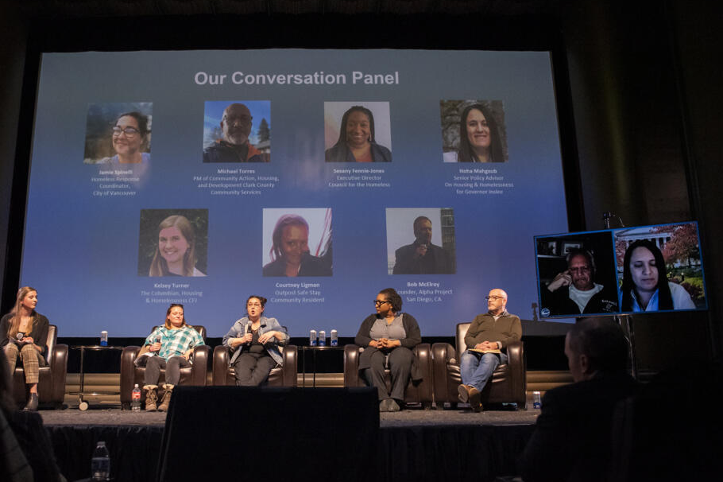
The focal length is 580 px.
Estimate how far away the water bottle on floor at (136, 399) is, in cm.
477.7
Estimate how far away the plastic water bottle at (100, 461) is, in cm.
245.5
